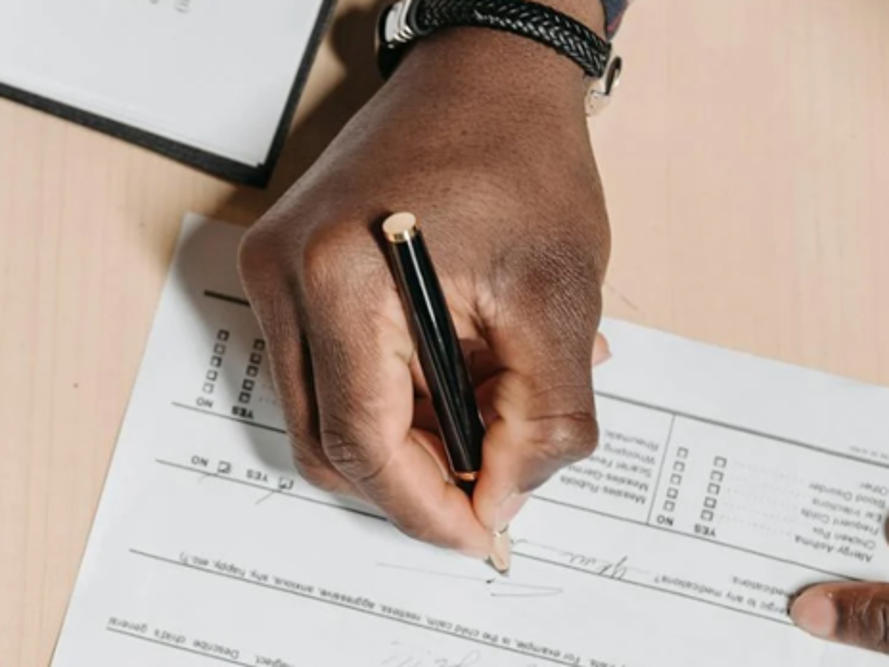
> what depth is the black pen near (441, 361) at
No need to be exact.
25 inches
